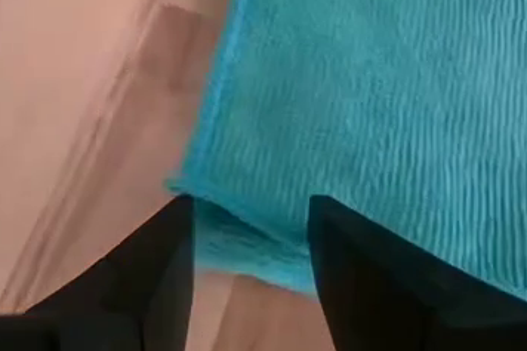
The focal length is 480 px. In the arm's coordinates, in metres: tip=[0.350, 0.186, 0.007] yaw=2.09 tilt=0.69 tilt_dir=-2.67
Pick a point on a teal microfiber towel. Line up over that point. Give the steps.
Teal microfiber towel: at (444, 77)
Going straight down, the gripper lands at: (246, 220)
Offset right in the picture ≈ 0.058 m
Offset up in the picture ≈ 0.042 m
Picture right, in the arm's axes = (cos(yaw), sin(yaw)) = (cos(2.09), sin(2.09)) = (-0.496, 0.868)
Picture up, in the arm's axes = (-sin(yaw), cos(yaw)) = (-0.868, -0.496)
Move = offset right · picture right + offset up · picture up = 0.058 · (-0.496, 0.868) + 0.042 · (-0.868, -0.496) = (-0.065, 0.030) m
Target = tip + move = (0.350, 0.186) + (-0.065, 0.030) = (0.285, 0.216) m
Distance to move = √((-0.065)² + 0.030²) = 0.072 m
Lined up before the move (within 0.02 m)? 0.072 ≥ 0.02, so no
